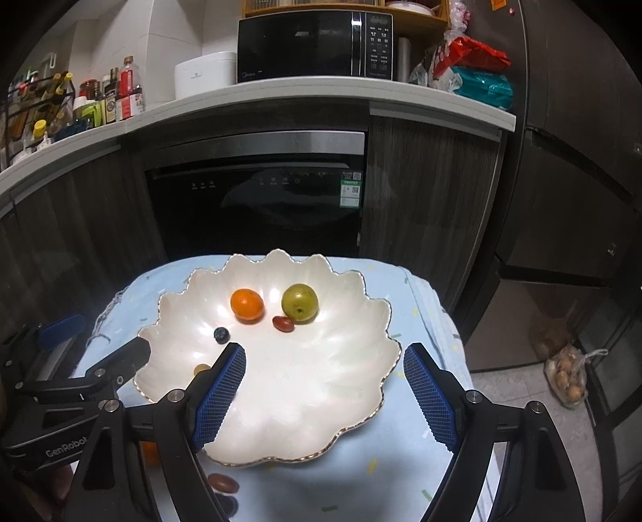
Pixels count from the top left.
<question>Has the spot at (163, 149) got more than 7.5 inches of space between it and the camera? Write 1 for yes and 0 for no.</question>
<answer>1</answer>
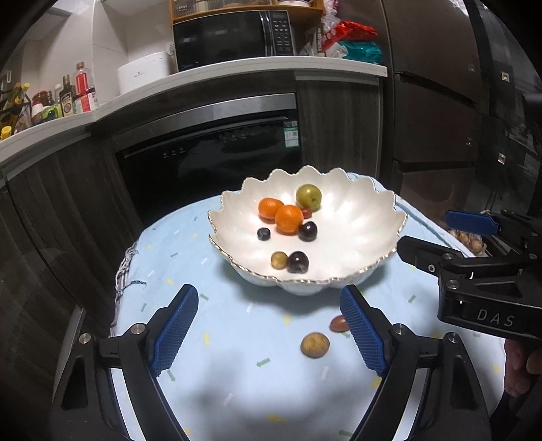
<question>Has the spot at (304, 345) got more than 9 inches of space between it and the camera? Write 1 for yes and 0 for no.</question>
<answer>0</answer>
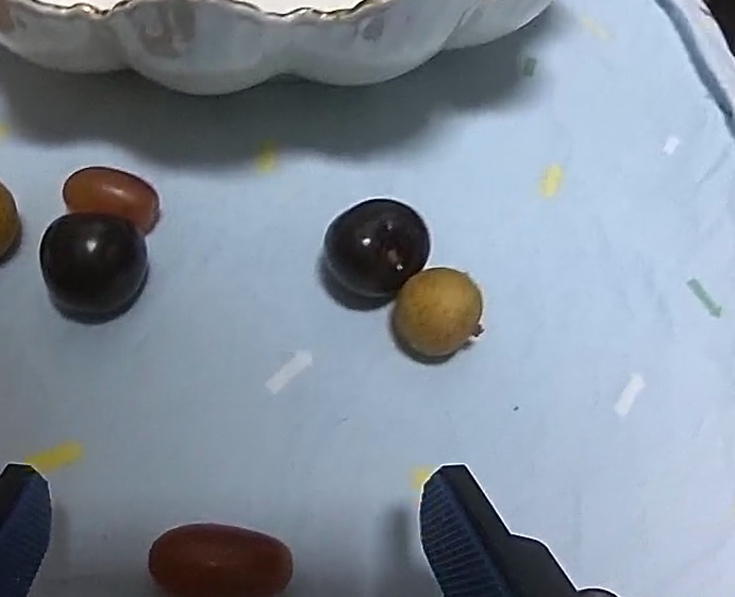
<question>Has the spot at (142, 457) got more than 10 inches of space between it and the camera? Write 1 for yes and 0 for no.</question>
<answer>0</answer>
